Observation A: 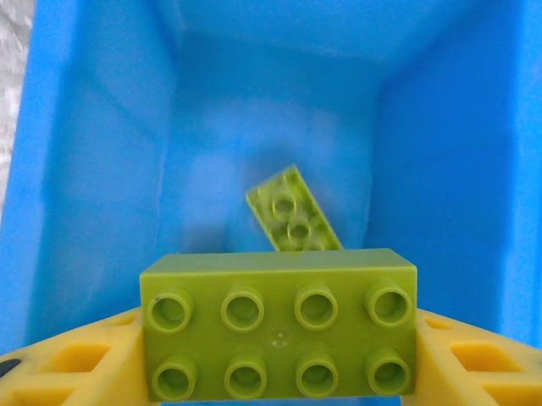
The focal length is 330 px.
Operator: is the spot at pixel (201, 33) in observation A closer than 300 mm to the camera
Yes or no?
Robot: yes
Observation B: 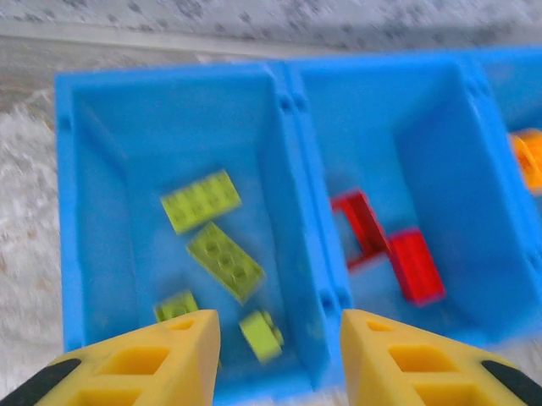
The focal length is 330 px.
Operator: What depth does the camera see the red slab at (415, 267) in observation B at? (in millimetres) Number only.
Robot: 309
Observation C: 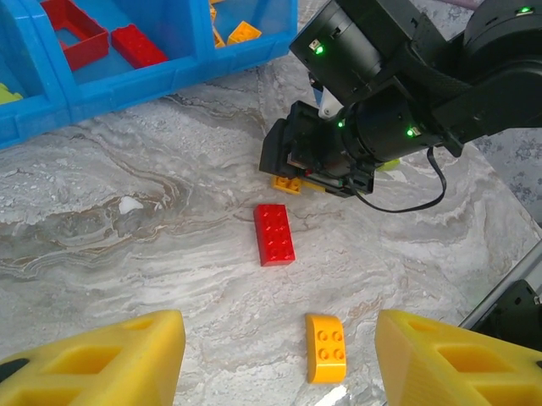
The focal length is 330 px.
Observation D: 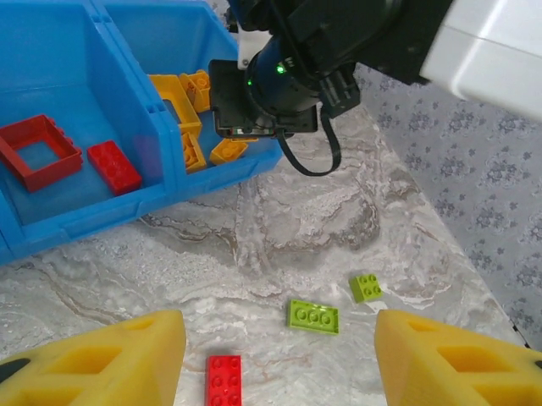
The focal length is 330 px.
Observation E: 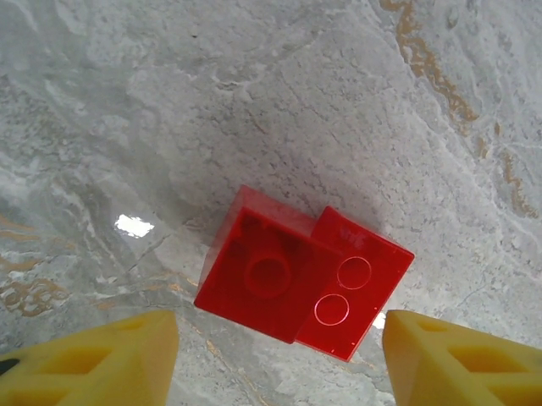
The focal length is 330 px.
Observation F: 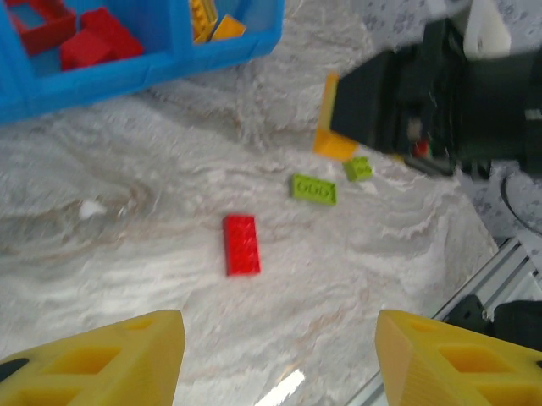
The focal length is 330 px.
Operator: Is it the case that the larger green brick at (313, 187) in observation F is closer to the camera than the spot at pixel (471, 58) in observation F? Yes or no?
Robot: no
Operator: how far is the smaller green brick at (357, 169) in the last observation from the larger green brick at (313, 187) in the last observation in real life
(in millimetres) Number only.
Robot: 81
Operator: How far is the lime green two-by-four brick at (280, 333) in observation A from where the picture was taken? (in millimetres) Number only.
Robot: 74
